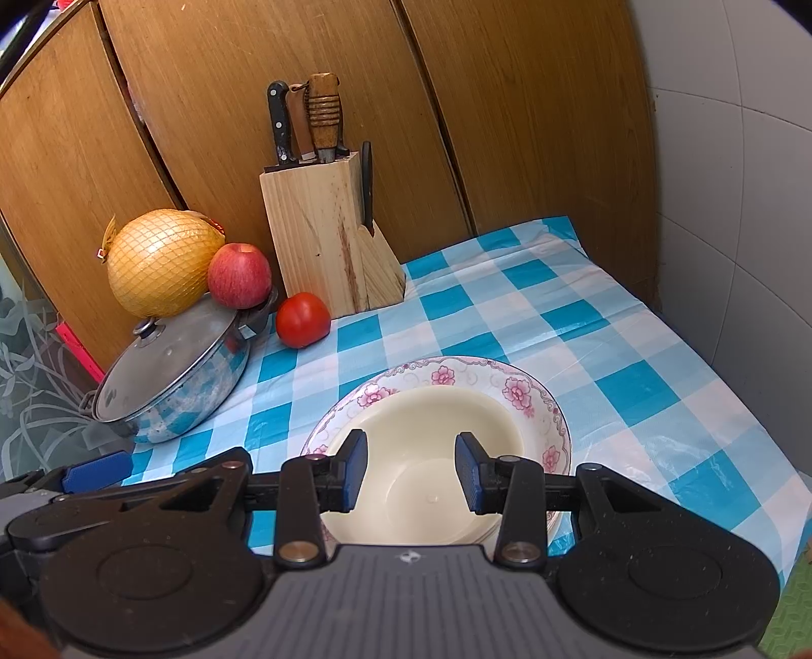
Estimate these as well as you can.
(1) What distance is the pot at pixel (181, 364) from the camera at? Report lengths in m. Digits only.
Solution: 0.356
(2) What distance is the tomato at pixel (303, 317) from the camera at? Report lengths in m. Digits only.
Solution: 0.433
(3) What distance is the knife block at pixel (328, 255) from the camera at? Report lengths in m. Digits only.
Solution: 0.439
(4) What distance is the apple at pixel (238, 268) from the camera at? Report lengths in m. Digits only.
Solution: 0.389
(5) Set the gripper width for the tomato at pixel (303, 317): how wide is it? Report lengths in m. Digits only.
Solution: 0.068
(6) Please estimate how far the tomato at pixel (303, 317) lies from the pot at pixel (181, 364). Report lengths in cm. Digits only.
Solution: 15.3
